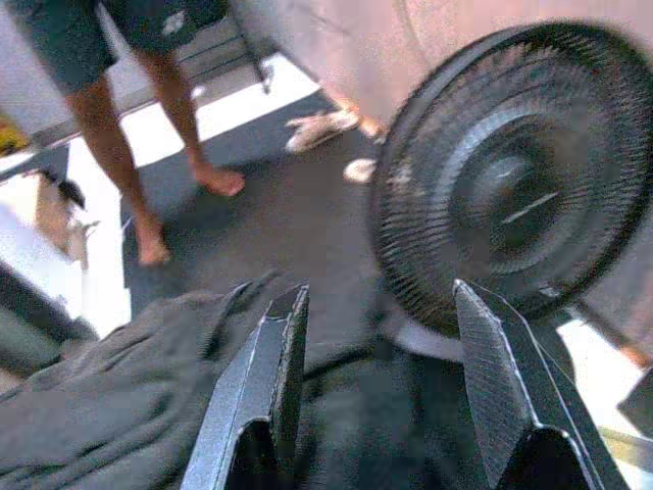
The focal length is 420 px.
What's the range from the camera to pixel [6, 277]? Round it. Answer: 82 cm from the camera.
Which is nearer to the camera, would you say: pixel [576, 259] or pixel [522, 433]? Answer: pixel [522, 433]
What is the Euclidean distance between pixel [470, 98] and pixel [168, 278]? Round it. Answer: Around 85 cm.
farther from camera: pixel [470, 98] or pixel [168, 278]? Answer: Farther: pixel [168, 278]
